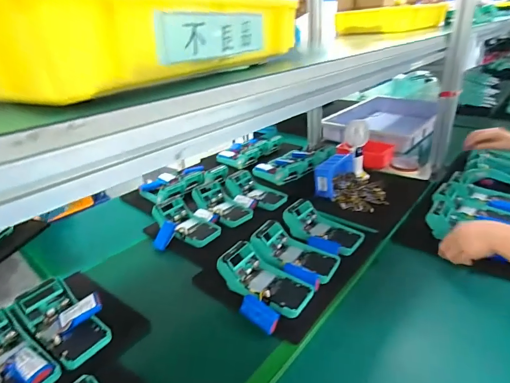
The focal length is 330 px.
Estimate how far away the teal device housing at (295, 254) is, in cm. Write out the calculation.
Opposite edges: (255, 230), (333, 275)
Physical span ≈ 17.9 cm
Span in the image = √((333 − 255)² + (275 − 230)²) = 90 px
Distance = focal length × physical span / span in the image = 330 × 17.9 / 90 = 65.6 cm
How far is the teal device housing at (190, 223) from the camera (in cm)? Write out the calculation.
Opposite edges: (156, 204), (207, 244)
Physical span ≈ 16.0 cm
Span in the image = √((207 − 156)² + (244 − 204)²) = 65 px
Distance = focal length × physical span / span in the image = 330 × 16.0 / 65 = 81.2 cm
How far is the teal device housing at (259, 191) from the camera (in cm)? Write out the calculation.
Opposite edges: (227, 176), (278, 207)
Physical span ≈ 17.0 cm
Span in the image = √((278 − 227)² + (207 − 176)²) = 60 px
Distance = focal length × physical span / span in the image = 330 × 17.0 / 60 = 93.5 cm
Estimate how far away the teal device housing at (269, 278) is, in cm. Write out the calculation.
Opposite edges: (222, 254), (303, 310)
Physical span ≈ 17.7 cm
Span in the image = √((303 − 222)² + (310 − 254)²) = 98 px
Distance = focal length × physical span / span in the image = 330 × 17.7 / 98 = 59.6 cm
